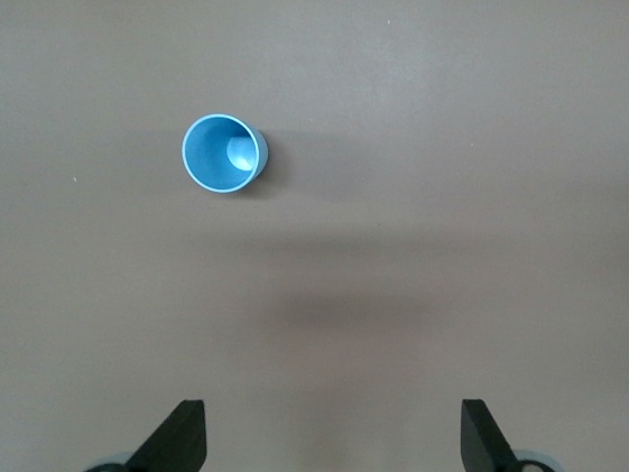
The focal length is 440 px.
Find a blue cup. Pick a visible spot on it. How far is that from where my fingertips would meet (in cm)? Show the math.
Where the fingertips would meet: at (335, 409), depth ~ 16.4 cm
Blue cup: at (225, 153), depth ~ 54.1 cm
Forward = object depth - fingertip depth = 54.1 - 16.4 = 37.7 cm
Right of the fingertips ~ -16.0 cm
Down from the fingertips ~ -17.7 cm
Straight-line distance = sqrt(forward**2 + right**2 + down**2) = sqrt(37.7**2 + (-16.0)**2 + (-17.7)**2) = 44.6 cm
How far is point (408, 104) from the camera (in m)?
0.530
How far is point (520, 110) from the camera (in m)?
0.531
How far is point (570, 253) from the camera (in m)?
0.578
